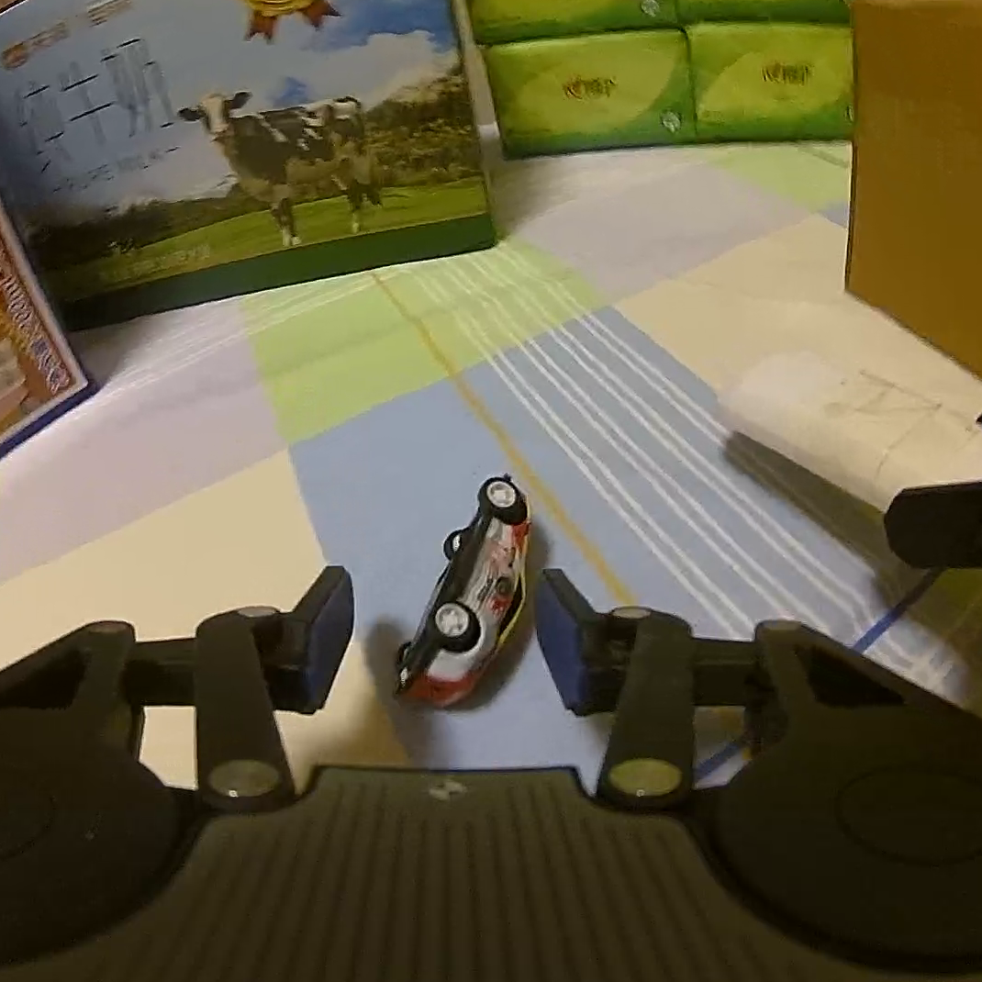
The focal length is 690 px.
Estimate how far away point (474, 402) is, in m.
0.251
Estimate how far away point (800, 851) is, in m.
0.045
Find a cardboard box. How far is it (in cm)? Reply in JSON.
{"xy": [955, 204], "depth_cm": 18.2}
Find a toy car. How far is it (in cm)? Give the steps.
Location: (475, 602)
Endpoints: (439, 579), (519, 612)
Size in pixels = sqrt((519 - 439)^2 + (612 - 579)^2) = 87 px
Physical size ≈ 2.1 cm
Depth = focal length * physical size / size in pixels = 690 * 2.1 / 87 = 16.7 cm
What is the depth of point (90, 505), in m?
0.248
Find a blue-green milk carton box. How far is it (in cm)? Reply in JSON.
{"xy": [236, 105], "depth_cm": 29.2}
